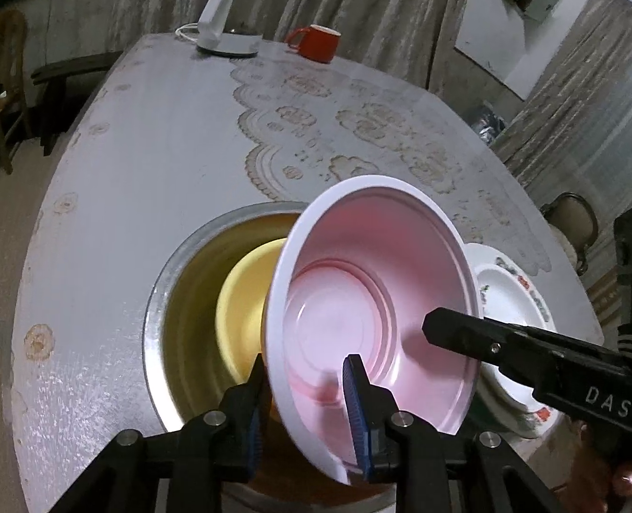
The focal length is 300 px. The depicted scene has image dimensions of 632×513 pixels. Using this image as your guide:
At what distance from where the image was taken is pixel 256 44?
46.8cm

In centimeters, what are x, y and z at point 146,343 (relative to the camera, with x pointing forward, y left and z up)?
(10.4, 7.2, -3.6)

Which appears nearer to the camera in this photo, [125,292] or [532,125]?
[125,292]

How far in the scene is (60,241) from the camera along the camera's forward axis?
0.517 ft

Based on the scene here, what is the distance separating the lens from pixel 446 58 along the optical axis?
4.939 feet

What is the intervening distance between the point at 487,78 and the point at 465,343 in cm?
309.8

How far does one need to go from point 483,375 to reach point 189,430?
0.20 m

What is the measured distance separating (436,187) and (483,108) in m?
2.73

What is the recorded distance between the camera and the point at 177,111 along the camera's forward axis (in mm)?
295

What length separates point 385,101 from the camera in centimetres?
56.6

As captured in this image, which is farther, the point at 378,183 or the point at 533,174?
the point at 533,174

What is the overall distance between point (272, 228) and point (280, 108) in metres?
0.28

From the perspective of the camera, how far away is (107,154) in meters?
0.22

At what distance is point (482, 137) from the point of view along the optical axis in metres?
2.33

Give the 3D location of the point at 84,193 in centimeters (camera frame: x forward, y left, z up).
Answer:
(18.8, 19.5, 5.9)

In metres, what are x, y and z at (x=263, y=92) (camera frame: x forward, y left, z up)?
(0.392, 0.076, 0.251)

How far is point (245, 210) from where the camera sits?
0.17m

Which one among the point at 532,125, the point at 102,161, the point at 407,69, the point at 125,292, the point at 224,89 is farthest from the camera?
the point at 532,125

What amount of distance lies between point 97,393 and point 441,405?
0.610 ft

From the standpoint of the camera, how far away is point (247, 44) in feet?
1.48

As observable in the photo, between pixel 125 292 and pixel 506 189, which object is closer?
pixel 125 292

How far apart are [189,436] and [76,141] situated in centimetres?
32.0

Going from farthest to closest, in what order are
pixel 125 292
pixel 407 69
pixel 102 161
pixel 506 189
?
pixel 407 69 → pixel 506 189 → pixel 102 161 → pixel 125 292
